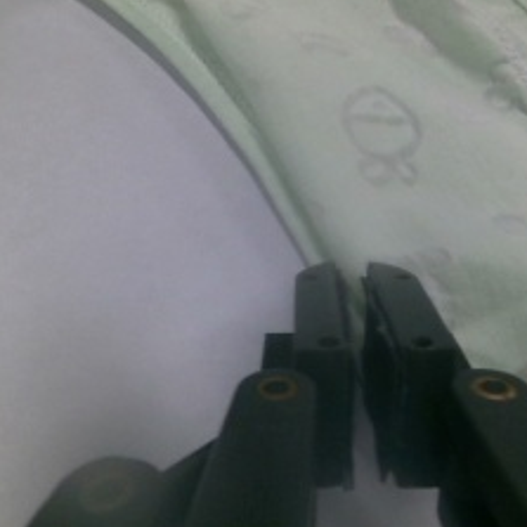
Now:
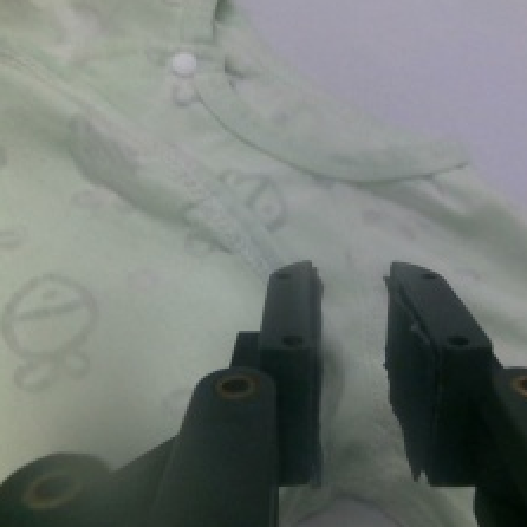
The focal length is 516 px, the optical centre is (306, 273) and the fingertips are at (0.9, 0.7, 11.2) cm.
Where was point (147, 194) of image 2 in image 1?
[462, 40]
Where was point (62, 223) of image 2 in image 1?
[379, 47]
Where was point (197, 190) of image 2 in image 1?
[509, 47]
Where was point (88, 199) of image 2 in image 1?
[398, 34]
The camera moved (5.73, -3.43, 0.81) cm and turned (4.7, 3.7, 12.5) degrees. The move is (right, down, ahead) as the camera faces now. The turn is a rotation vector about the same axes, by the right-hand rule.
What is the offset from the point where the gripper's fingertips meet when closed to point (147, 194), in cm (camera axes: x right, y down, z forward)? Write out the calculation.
In image 1: (462, 40)
Lens distortion: small
With the camera's turn undone = (462, 40) rotated by (-4.7, -3.7, -12.5) degrees = (375, 69)
Shift in x = 375 - 147 = 228 px
Pixels from centre = 375 - 306 = 69 px
Depth = (focal length * move right - pixels from centre * move ahead) / shift = (516 * 5.73 - 69 * 0.81) / 228 = (2956.68 - 55.89) / 228 = 2900.79 / 228 = 12.7 cm
Right of the camera = (x - centre x) * depth / focal length = (147 - 306) * 12.7 / 516 = -3.9 cm
Down from the camera = (y - centre y) * depth / focal length = (194 - 273) * 12.7 / 516 = -1.9 cm
Offset = (right, down, depth) - fingertips = (-3.9, -1.9, 12.7) - (0.9, 0.7, 11.2) = (-4.8, -2.6, 1.5) cm
Between the fingers? no
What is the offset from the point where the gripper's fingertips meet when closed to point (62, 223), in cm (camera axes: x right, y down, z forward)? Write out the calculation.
In image 1: (379, 47)
Lens distortion: small
With the camera's turn undone = (379, 47) rotated by (-4.7, -3.7, -12.5) degrees = (300, 90)
Shift in x = 300 - 62 = 238 px
Pixels from centre = 300 - 306 = -6 px
Depth = (focal length * move right - pixels from centre * move ahead) / shift = (516 * 5.73 - (-6) * 0.81) / 238 = (2956.68 - (-4.86)) / 238 = 2961.54 / 238 = 12.4 cm
Right of the camera = (x - centre x) * depth / focal length = (62 - 306) * 12.4 / 516 = -5.9 cm
Down from the camera = (y - centre y) * depth / focal length = (223 - 273) * 12.4 / 516 = -1.2 cm
Offset = (right, down, depth) - fingertips = (-5.9, -1.2, 12.4) - (0.9, 0.7, 11.2) = (-6.8, -1.9, 1.2) cm
Between the fingers? no
